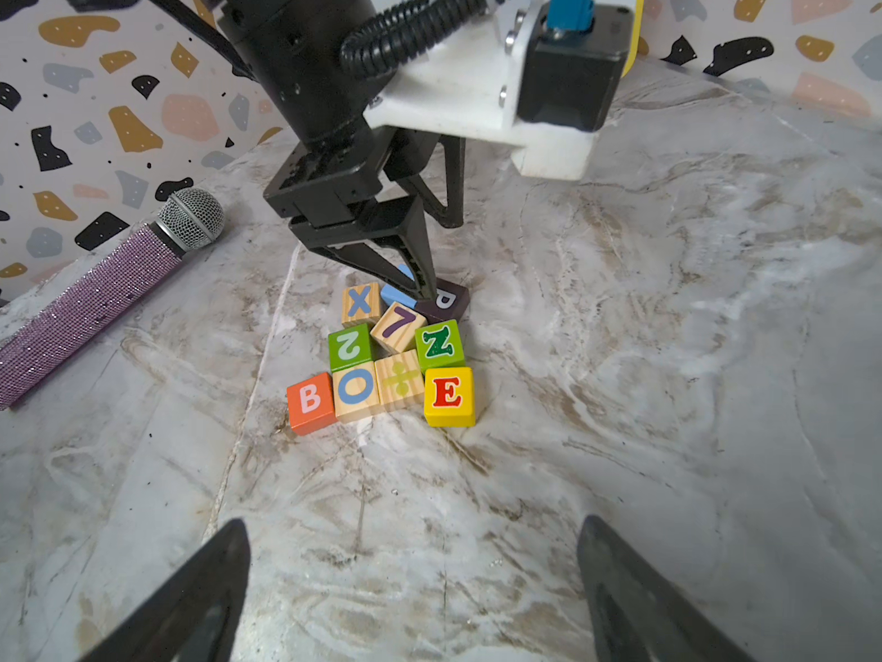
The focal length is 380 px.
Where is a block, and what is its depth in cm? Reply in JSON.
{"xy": [450, 383], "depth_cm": 22.6}
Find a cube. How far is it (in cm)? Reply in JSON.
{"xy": [349, 343], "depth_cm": 26.2}
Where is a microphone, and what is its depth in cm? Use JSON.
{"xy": [187, 223], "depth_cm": 34.1}
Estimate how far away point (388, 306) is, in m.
0.284
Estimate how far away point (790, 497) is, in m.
0.181
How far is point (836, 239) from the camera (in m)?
0.241
